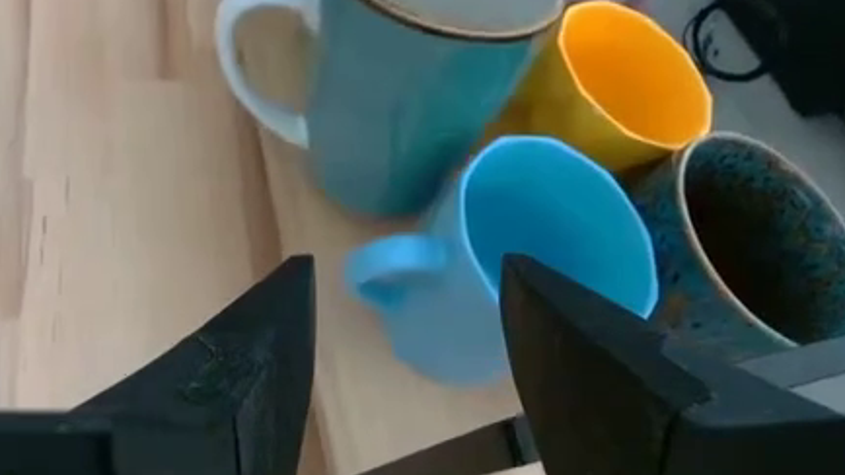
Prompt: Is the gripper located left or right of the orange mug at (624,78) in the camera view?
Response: left

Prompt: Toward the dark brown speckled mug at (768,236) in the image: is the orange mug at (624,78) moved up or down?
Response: down

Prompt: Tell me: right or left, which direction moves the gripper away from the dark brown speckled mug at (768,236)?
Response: left

